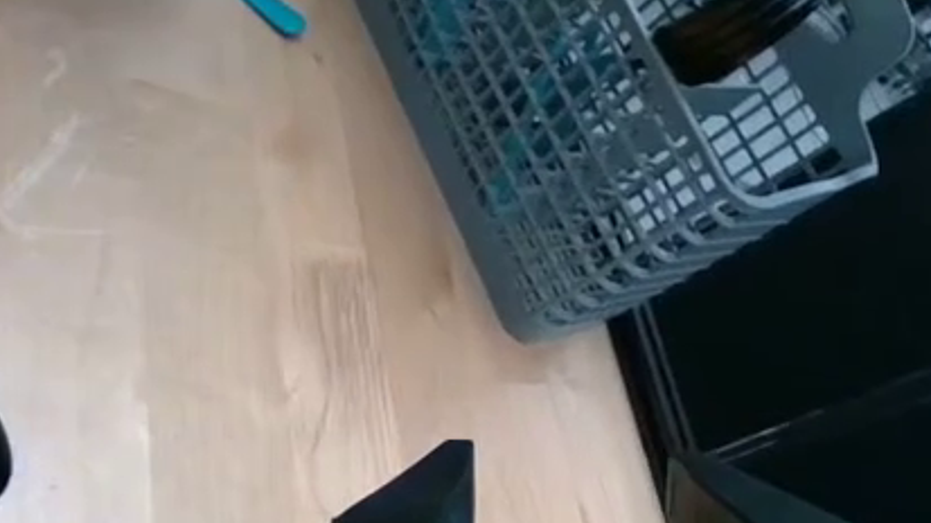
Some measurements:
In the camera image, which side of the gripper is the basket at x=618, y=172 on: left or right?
right
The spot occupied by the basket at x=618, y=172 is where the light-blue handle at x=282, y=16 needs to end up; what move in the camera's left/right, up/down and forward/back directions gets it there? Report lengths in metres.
right by 0.152 meters, then down by 0.081 meters, then back by 0.035 meters
